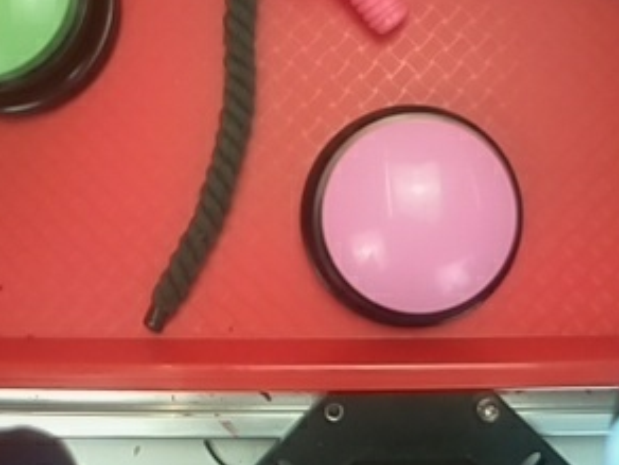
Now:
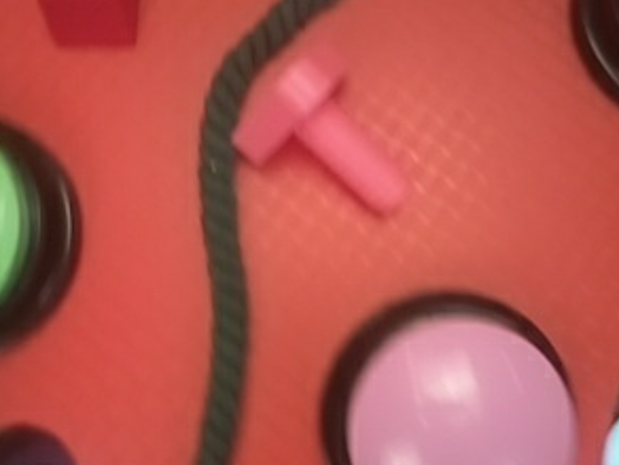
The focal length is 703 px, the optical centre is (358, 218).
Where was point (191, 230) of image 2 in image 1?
[214, 31]
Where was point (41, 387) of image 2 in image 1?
[70, 147]
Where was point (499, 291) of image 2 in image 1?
[473, 120]
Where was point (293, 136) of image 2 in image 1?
out of view
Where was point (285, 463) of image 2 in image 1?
[268, 239]
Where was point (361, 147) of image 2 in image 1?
out of view
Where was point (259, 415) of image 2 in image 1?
[252, 195]
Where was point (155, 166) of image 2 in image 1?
out of view
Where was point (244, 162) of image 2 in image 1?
out of view
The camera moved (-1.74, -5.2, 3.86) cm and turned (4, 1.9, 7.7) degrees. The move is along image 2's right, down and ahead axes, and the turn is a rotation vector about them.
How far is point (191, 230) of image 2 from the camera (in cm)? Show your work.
Match in image 1: (214, 31)
Lens distortion: small
Without the rotation = (214, 31) rotated by (-4, -1.9, -7.7) degrees = (172, 104)
Disparity in y = 104 − 230 = -126 px
Pixels from centre = 104 − 218 = -114 px
Depth = (focal length × move down − pixels from centre × move ahead) ÷ disparity = (703 × (-5.2) − (-114) × 3.86) ÷ (-126) = (-3655.6 − (-440.04)) ÷ (-126) = -3215.56 ÷ (-126) = 25.5 cm
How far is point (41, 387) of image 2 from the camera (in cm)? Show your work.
Match in image 1: (70, 147)
Lens distortion: small
Without the rotation = (70, 147) rotated by (-4, -1.9, -7.7) degrees = (40, 237)
Disparity in y = 237 − 387 = -150 px
Pixels from centre = 237 − 218 = 19 px
Depth = (focal length × move down − pixels from centre × move ahead) ÷ disparity = (703 × (-5.2) − 19 × 3.86) ÷ (-150) = (-3655.6 − 73.34) ÷ (-150) = -3728.94 ÷ (-150) = 24.9 cm
